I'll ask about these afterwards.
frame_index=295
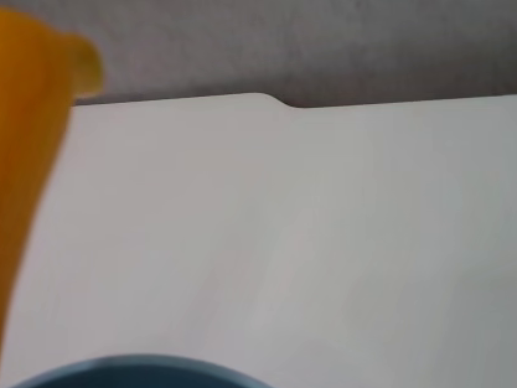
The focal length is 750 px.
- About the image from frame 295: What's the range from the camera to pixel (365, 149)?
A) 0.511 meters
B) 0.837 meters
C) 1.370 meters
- A) 0.511 meters
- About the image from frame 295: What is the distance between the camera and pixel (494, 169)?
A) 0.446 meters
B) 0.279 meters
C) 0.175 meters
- A) 0.446 meters
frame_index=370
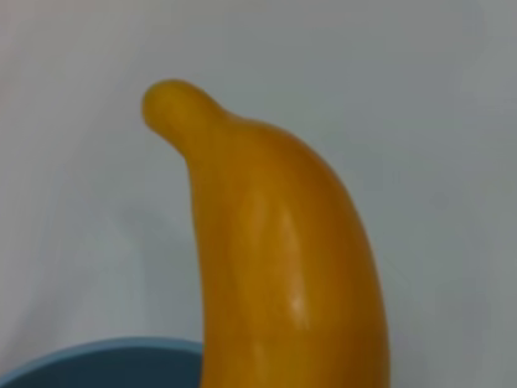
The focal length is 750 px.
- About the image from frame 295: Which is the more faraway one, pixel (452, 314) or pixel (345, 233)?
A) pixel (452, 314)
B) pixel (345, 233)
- B) pixel (345, 233)
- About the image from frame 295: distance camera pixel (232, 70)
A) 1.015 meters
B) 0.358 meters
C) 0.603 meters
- C) 0.603 meters
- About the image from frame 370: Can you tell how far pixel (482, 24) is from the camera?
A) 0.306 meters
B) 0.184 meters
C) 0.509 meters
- A) 0.306 meters
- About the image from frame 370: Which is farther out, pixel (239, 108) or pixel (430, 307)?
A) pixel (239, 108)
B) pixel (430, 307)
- A) pixel (239, 108)
